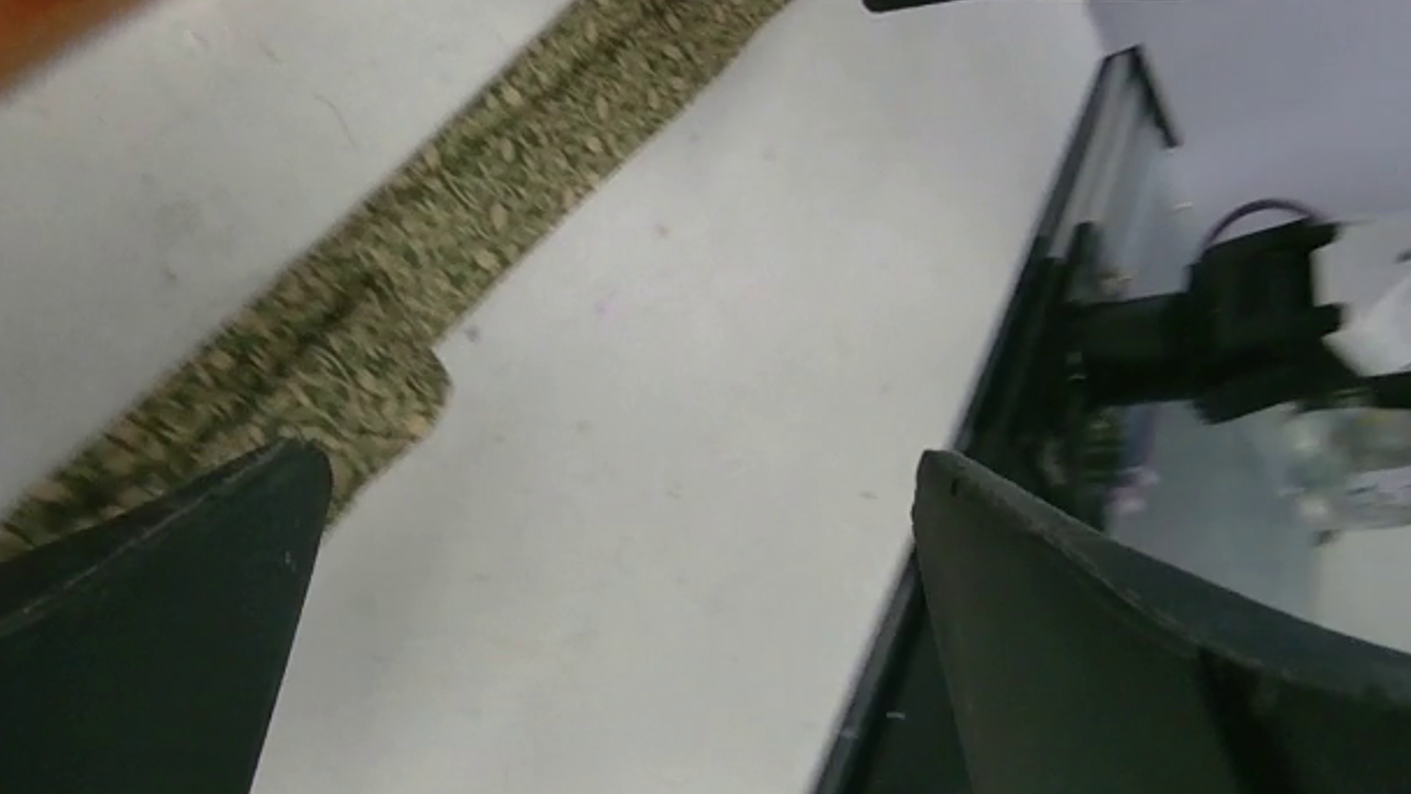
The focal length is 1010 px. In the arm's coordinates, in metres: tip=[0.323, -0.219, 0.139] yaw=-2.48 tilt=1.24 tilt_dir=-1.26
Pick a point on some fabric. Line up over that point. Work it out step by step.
Fabric: at (316, 372)
Going straight down, the gripper lands at: (243, 502)
Gap right in the image: about 0.013 m
Gap up in the image: about 0.033 m
Image right, in the arm's axes = (cos(yaw), sin(yaw)) = (cos(-2.48), sin(-2.48)) = (-0.789, -0.614)
Image up, in the arm's axes = (-sin(yaw), cos(yaw)) = (0.614, -0.789)
Move = gap right * image right + gap up * image up = 0.013 * (-0.789, -0.614) + 0.033 * (0.614, -0.789) = (0.010, -0.034) m
New position = tip + move = (0.323, -0.219) + (0.010, -0.034) = (0.333, -0.253) m
Length of the move = sqrt(0.010^2 + (-0.034)^2) = 0.035 m
Lined up before moving (within 0.02 m)? 0.035 >= 0.02, so no
